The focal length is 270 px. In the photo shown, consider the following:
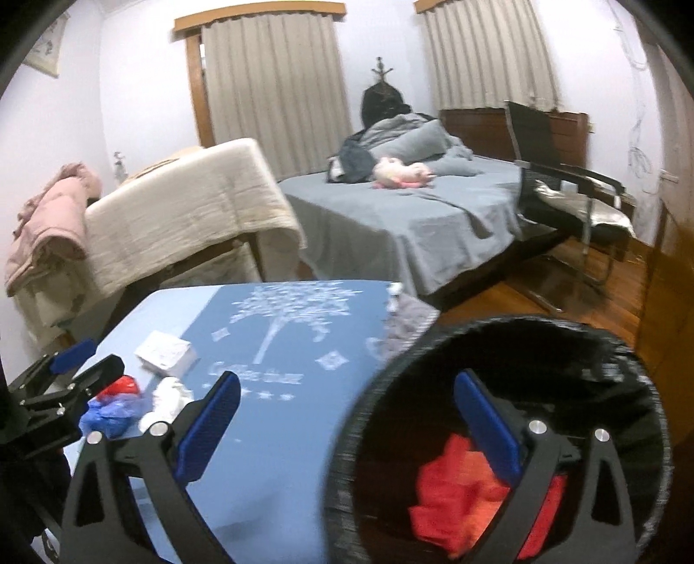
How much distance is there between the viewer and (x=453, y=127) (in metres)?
2.40

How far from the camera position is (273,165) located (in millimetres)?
2394

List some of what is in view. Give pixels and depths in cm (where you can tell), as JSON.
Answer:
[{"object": "white packet", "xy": [167, 352], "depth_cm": 29.7}, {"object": "black-lined bin", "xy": [571, 387]}]

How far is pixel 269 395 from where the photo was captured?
0.865ft

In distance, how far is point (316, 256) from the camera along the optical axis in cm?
153.4

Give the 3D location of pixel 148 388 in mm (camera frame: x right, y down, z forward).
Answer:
(-281, 131, 281)

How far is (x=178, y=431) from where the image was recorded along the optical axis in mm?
64

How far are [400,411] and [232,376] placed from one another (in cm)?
18.7

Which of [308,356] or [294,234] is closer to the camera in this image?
[308,356]

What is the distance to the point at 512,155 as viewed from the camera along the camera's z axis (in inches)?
75.62

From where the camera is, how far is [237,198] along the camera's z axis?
0.66 meters

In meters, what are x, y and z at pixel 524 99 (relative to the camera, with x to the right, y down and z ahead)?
(1.594, -1.772, 1.499)

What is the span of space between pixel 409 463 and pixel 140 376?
39.1cm

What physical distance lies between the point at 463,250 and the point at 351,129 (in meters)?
2.39

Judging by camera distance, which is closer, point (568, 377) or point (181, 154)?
point (568, 377)

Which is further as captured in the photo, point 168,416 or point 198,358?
point 198,358

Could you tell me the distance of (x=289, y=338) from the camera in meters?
0.34

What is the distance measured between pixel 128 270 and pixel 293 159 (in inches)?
90.83
